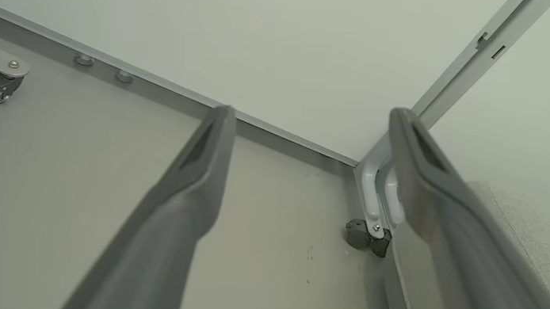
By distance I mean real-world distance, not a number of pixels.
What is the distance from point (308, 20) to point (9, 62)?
0.525 meters

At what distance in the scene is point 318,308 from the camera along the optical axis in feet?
2.396

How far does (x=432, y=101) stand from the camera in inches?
33.58

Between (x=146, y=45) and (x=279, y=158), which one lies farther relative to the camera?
(x=279, y=158)

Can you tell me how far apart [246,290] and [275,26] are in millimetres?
478

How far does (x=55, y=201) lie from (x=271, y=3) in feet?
1.605

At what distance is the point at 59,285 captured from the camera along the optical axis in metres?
0.555

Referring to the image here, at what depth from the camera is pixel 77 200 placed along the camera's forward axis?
64.2cm

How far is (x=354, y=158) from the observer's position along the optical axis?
96.2 cm

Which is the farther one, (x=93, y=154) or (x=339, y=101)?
(x=339, y=101)

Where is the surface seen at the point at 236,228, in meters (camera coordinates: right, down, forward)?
(-0.071, 0.137, 0.757)

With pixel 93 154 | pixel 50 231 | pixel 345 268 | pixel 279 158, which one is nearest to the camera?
pixel 50 231

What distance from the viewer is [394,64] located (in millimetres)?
784

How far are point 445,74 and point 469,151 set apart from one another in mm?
250

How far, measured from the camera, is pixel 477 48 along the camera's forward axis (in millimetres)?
769

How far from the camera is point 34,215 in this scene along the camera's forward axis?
1.956 feet

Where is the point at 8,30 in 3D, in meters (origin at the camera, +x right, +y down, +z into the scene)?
(-0.552, -0.256, 0.790)

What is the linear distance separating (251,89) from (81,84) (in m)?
0.349

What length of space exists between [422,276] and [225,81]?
525 millimetres

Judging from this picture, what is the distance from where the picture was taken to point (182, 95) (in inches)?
33.06

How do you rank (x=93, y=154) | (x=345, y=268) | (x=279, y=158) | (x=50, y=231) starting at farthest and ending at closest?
1. (x=279, y=158)
2. (x=345, y=268)
3. (x=93, y=154)
4. (x=50, y=231)

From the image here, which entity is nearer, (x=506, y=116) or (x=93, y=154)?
(x=93, y=154)

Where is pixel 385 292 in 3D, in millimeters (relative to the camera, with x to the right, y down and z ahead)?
(231, 286, 834)
